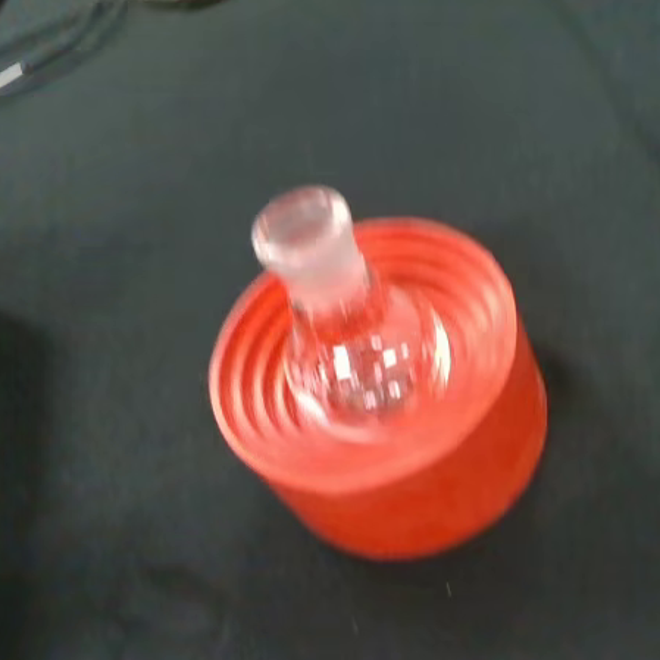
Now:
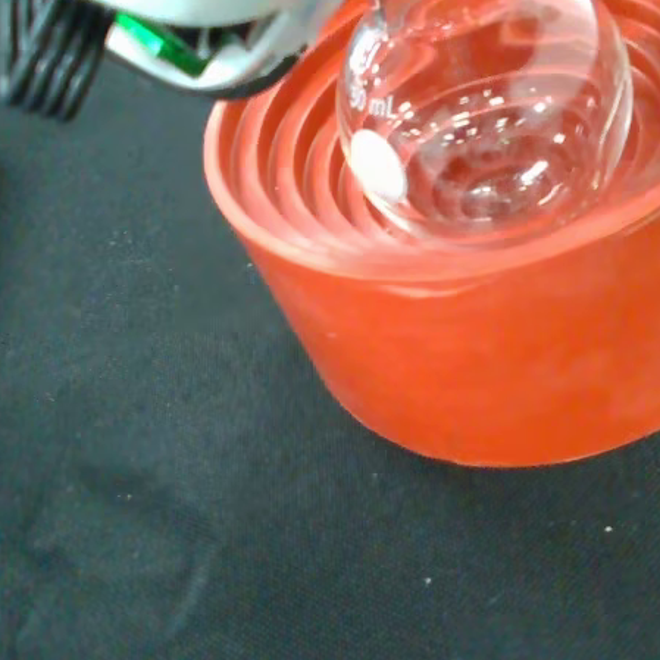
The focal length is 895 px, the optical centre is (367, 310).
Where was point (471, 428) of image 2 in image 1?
[373, 543]
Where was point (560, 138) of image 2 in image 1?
[408, 378]
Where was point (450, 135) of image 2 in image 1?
[347, 381]
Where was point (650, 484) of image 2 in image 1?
[473, 564]
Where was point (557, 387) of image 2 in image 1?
[415, 522]
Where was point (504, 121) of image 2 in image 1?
[377, 371]
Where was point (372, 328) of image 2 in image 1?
[313, 503]
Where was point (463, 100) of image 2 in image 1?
[353, 363]
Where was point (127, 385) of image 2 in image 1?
[164, 512]
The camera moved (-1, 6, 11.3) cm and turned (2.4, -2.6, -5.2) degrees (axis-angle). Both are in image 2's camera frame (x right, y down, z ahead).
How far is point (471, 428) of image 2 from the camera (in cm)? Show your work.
Same point in image 1: (373, 543)
Lens distortion: small
Corrected for the turn = (373, 543) rotated by (-2.4, 2.6, 5.2) degrees = (391, 585)
Disparity in y = 585 − 428 = 157 px
Pixels from centre = 585 − 310 = 275 px
Depth = (focal length × move down − pixels from centre × move ahead) ÷ disparity = (895 × 6 − 275 × 11.3) ÷ 157 = (5370 − 3107.5) ÷ 157 = 2262.5 ÷ 157 = 14.4 cm
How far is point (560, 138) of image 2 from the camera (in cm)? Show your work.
Same point in image 1: (408, 378)
Lens distortion: small
Corrected for the turn = (408, 378) rotated by (-2.4, 2.6, 5.2) degrees = (441, 421)
Disparity in y = 421 − 138 = 283 px
Pixels from centre = 421 − 310 = 111 px
Depth = (focal length × move down − pixels from centre × move ahead) ÷ disparity = (895 × 6 − 111 × 11.3) ÷ 283 = (5370 − 1254.3) ÷ 283 = 4115.7 ÷ 283 = 14.5 cm
